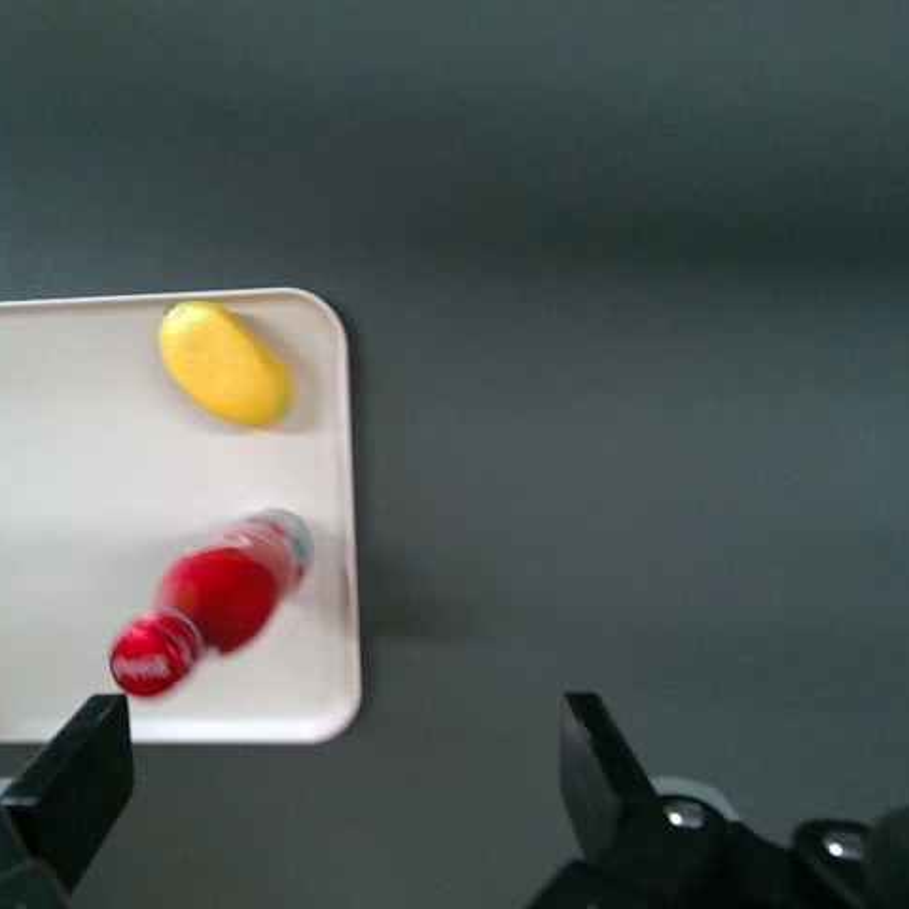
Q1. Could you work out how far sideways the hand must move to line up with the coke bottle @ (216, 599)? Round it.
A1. 6 centimetres left

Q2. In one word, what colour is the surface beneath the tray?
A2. Grey

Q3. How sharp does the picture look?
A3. Slightly blurry and grainy

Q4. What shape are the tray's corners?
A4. The tray's visible corners are rounded.

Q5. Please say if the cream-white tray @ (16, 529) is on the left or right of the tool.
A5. left

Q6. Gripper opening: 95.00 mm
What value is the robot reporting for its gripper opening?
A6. The gripper opening is reported as 95.00 mm.

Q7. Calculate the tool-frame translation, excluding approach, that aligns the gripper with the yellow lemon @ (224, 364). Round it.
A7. 8 centimetres left, 7 centimetres up

